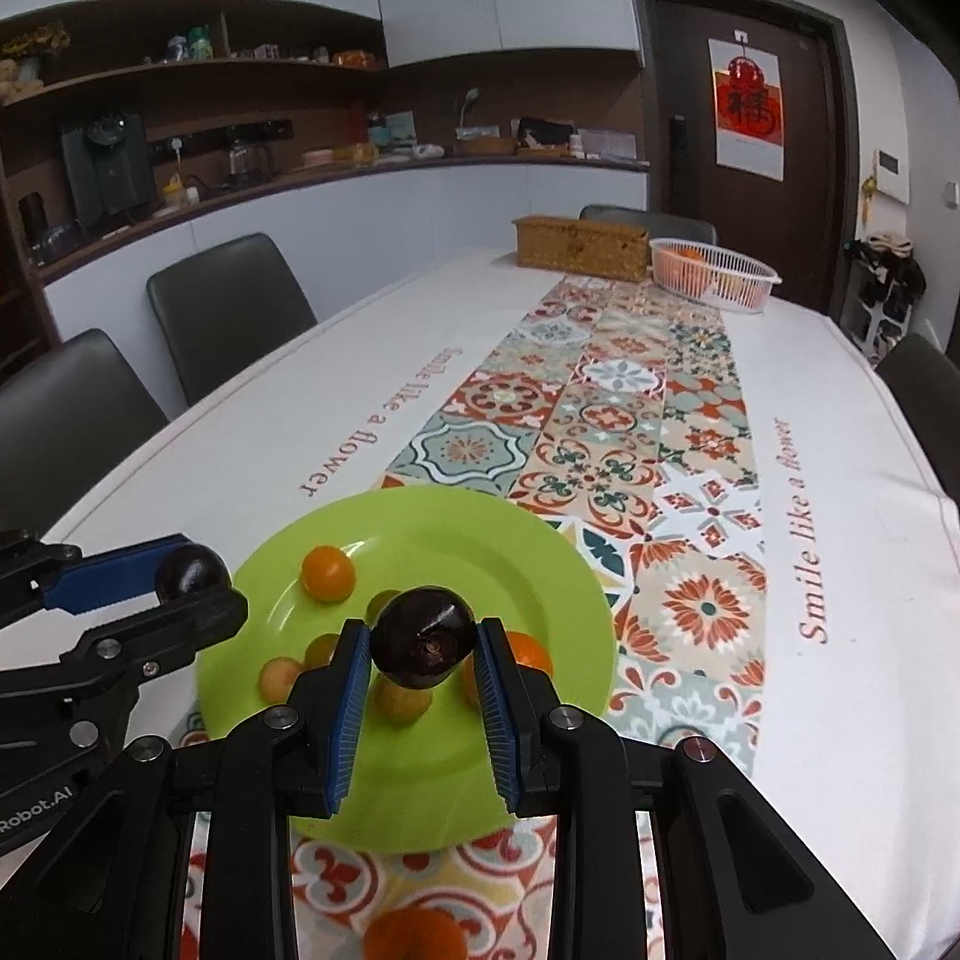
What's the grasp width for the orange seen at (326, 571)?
Close to 0.032 meters.
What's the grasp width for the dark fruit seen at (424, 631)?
Close to 0.029 meters.
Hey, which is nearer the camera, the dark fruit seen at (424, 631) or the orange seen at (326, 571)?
The dark fruit is closer.
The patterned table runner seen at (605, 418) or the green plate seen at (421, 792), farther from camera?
I'd go with the patterned table runner.
